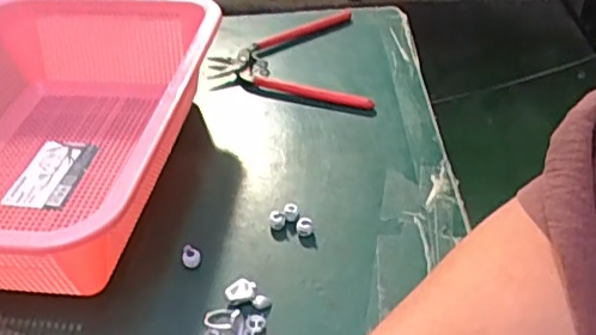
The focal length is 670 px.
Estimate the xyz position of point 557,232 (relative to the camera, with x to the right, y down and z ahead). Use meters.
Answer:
(0.109, 0.028, 0.283)

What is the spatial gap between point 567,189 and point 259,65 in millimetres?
320

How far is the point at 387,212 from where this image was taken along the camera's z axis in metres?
0.415

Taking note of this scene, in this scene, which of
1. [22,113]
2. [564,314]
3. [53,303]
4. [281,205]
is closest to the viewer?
[564,314]

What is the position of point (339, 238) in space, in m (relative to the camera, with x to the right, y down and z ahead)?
(0.025, 0.043, 0.406)

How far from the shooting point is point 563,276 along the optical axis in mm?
276

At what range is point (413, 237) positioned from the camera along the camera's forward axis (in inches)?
15.84

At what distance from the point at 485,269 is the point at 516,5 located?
188.8 cm

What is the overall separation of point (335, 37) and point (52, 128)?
0.251 meters

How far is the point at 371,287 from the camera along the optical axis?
1.229ft

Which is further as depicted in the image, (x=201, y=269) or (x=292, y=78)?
(x=292, y=78)

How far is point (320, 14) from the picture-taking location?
62.2 centimetres

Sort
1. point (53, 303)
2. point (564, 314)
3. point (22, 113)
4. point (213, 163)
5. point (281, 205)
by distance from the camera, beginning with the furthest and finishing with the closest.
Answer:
1. point (22, 113)
2. point (213, 163)
3. point (281, 205)
4. point (53, 303)
5. point (564, 314)

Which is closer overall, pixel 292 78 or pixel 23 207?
pixel 23 207

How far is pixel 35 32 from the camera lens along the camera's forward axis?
0.525 meters

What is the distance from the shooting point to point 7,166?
46.8 centimetres

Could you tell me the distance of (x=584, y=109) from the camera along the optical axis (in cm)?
30.8

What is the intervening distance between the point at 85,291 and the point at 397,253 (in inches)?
6.98

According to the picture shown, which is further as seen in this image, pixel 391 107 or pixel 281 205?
pixel 391 107

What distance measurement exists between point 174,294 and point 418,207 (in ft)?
0.520

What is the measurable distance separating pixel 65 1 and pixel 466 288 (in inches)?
15.21

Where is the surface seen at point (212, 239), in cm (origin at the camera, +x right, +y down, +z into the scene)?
(-5.2, 4.4, 41.0)

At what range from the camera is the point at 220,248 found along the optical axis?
1.328ft
